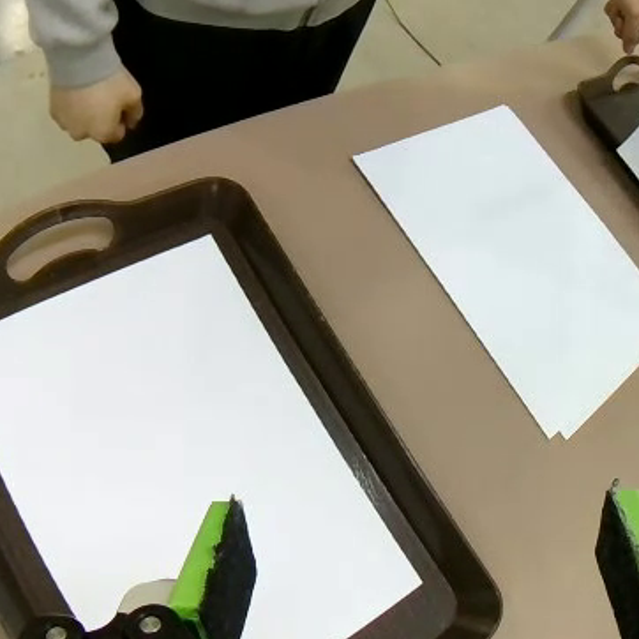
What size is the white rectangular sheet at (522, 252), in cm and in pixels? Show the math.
Real span ≈ 30.0 cm
Endpoints: (436, 128), (616, 385)
Span in the image = sqrt((616 - 436)^2 + (385 - 128)^2) = 314 px
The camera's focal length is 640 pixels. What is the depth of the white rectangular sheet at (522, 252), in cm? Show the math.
Distance = focal length * real span / span in the image = 640 * 30.0 / 314 = 61.1 cm
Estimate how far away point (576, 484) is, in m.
0.50
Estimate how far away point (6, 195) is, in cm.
128.6
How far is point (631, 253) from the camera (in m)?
0.64
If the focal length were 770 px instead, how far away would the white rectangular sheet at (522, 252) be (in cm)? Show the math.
Distance = focal length * real span / span in the image = 770 * 30.0 / 314 = 73.6 cm
